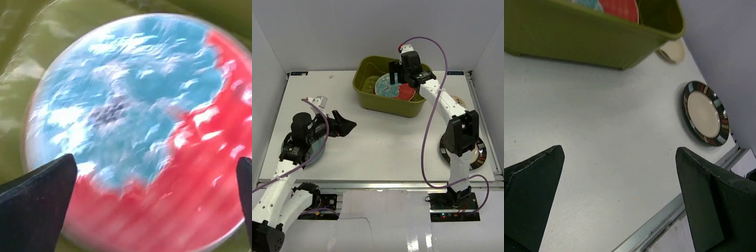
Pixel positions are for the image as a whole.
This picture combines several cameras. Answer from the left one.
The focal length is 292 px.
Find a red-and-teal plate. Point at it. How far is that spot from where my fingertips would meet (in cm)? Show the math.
Where the fingertips would meet: pixel (155, 163), depth ≈ 14.9 cm
Red-and-teal plate: pixel (152, 142), depth ≈ 26.9 cm
Forward = object depth − fingertip depth = 26.9 − 14.9 = 12.0 cm
Right of the fingertips ≈ -0.7 cm
Down from the fingertips ≈ -0.7 cm
Distance = √(forward² + right² + down²) = √(12.0² + (-0.7)² + (-0.7)²) = 12.0 cm
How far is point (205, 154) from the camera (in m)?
0.260
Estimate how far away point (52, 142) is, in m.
0.263
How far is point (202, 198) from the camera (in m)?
0.252
